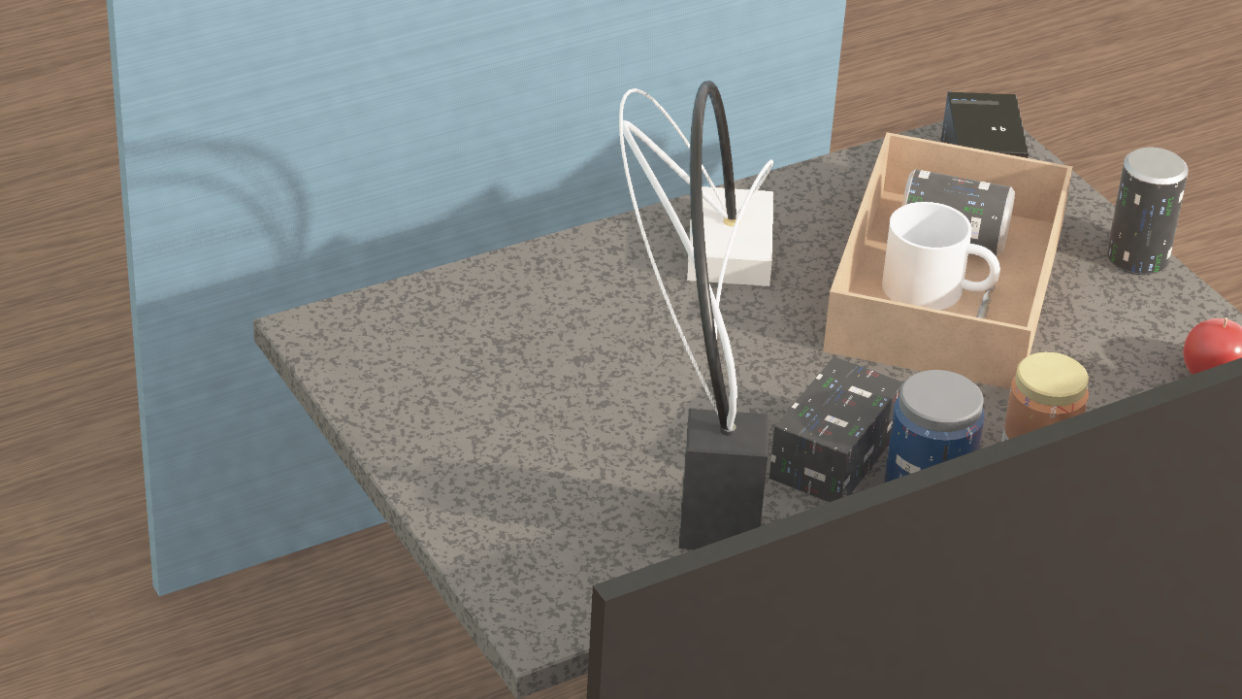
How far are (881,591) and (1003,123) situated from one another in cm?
83.4

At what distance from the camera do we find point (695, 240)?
2428mm

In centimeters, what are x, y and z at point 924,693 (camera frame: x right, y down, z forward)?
(26.7, 30.3, 242.2)

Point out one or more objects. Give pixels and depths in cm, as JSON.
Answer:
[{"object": "mug", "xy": [931, 256], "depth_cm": 276.7}, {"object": "jar", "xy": [933, 421], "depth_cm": 249.5}]

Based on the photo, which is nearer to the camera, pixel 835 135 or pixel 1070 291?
pixel 1070 291

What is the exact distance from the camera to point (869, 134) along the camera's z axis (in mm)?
4243

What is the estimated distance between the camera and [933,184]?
286.1cm

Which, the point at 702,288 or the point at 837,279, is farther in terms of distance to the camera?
the point at 837,279

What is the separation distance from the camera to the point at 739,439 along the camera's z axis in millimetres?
2450

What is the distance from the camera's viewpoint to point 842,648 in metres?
2.321

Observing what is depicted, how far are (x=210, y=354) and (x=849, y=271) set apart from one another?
80.8 centimetres

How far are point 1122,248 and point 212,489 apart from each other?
1137 mm

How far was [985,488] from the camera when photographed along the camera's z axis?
2.296 metres

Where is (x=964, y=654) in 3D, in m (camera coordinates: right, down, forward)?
(0.302, 0.269, 2.419)

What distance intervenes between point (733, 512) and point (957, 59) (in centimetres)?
209.1

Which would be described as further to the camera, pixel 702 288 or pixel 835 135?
pixel 835 135

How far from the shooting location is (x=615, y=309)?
2.793 m

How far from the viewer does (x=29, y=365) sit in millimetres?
3701
